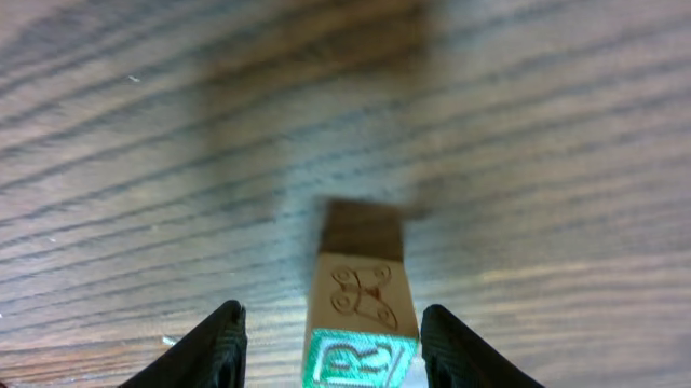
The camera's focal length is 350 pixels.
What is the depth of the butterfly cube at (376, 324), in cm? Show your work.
Real size ≈ 3.0 cm
Edges: (308, 318), (416, 328)
Apparent size = √((416 - 308)² + (328 - 318)²) = 108 px
Distance from the camera = focal length · real size / apparent size = 350 · 3.0 / 108 = 9.7 cm
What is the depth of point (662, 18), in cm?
8.1
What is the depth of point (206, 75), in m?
0.087
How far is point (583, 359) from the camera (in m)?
0.150
